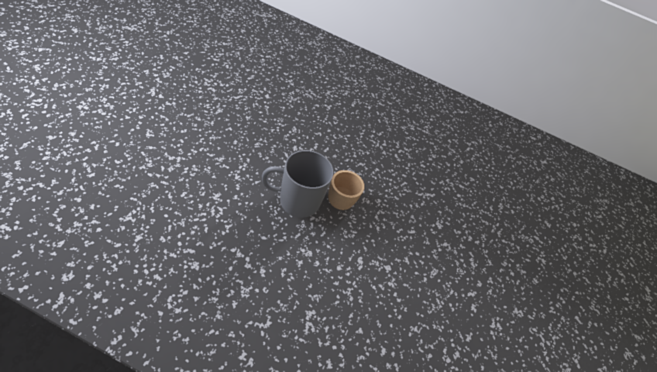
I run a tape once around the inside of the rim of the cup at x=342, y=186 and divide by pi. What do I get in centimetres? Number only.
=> 6.0
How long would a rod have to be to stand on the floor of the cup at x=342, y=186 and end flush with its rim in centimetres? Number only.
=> 4.7
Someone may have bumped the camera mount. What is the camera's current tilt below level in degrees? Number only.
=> 51
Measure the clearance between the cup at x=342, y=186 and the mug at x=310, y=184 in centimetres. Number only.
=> 1.1
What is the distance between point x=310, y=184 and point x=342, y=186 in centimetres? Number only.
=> 7.2
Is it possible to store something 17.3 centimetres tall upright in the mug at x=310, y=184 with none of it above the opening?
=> no
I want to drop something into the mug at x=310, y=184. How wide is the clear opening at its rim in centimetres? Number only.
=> 8.6
